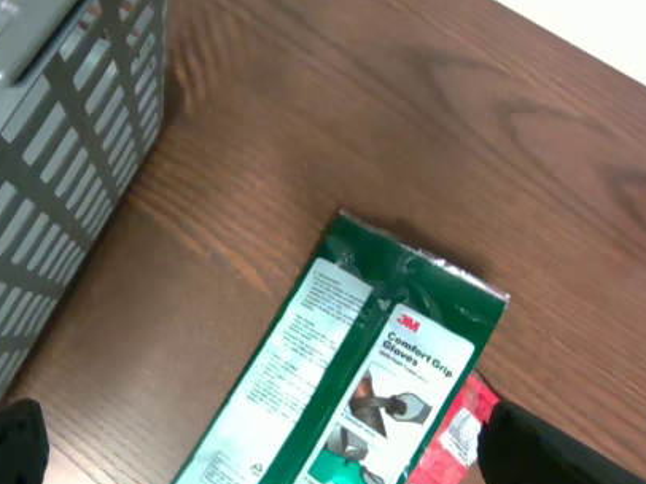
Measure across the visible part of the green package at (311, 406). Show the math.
Actual size ≈ 13.3 cm
Opposite edges: (247, 366), (412, 469)
Apparent size = √((412 − 247)² + (469 − 366)²) = 195 px
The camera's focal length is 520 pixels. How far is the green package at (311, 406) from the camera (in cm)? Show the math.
Depth = focal length × actual size / apparent size = 520 × 13.3 / 195 = 35.5 cm
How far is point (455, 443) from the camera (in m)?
0.361
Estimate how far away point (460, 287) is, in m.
0.370
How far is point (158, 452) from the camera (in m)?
0.378
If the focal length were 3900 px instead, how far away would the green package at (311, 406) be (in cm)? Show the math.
Depth = focal length × actual size / apparent size = 3900 × 13.3 / 195 = 266.0 cm
